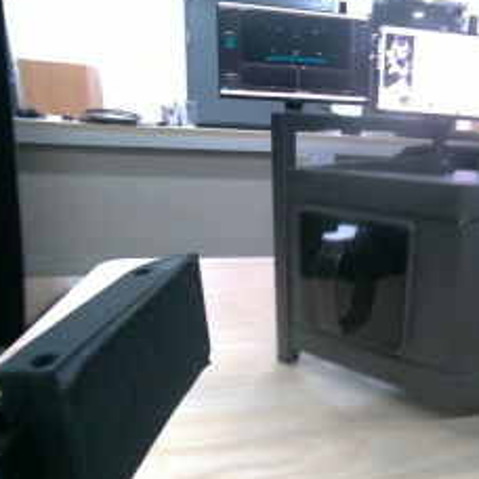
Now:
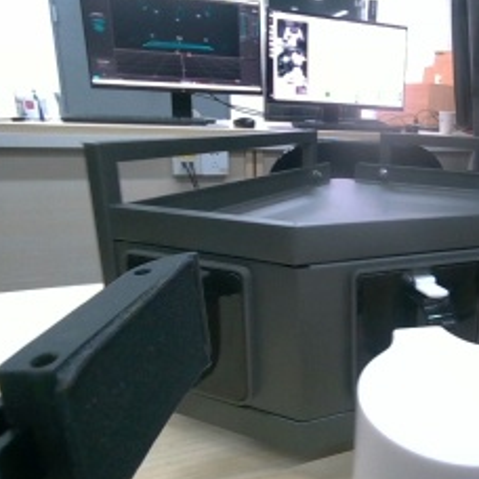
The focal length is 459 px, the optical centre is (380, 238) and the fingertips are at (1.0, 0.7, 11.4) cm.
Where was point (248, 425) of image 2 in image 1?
[398, 375]
